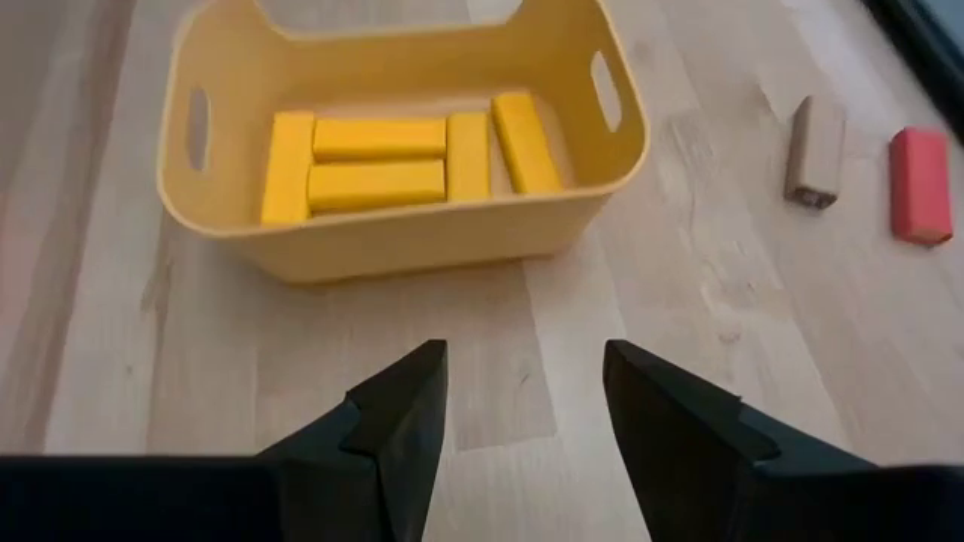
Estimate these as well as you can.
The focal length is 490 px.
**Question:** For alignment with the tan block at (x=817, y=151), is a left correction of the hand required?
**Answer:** no

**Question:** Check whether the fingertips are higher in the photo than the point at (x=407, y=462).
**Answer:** yes

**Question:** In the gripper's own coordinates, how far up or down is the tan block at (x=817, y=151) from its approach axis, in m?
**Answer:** up 0.023

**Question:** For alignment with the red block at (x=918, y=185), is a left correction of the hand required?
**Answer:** no

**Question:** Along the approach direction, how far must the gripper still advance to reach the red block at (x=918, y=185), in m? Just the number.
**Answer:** 0.183

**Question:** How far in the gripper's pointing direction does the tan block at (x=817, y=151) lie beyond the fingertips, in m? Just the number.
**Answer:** 0.198

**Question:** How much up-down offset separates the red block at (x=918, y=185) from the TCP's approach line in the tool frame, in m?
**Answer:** up 0.005

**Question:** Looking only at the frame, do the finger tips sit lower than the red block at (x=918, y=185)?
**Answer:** yes

